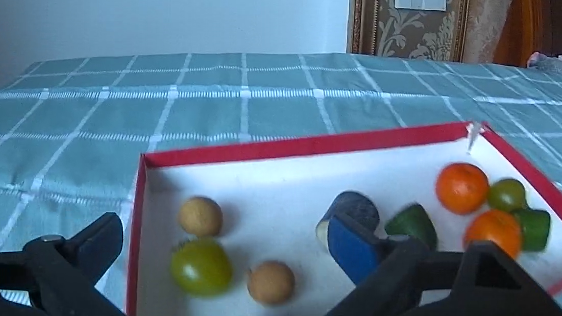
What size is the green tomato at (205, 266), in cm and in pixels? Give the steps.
True span ≈ 3.2 cm
Edges: (171, 274), (230, 261)
Span in the image = √((230 - 171)² + (274 - 261)²) = 60 px
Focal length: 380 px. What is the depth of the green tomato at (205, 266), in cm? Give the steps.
Depth = focal length · true span / span in the image = 380 · 3.2 / 60 = 20.3 cm
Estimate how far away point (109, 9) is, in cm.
72.8
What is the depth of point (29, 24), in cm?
69.8
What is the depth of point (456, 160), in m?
0.30
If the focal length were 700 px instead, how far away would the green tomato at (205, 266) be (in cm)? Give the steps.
Depth = focal length · true span / span in the image = 700 · 3.2 / 60 = 37.3 cm
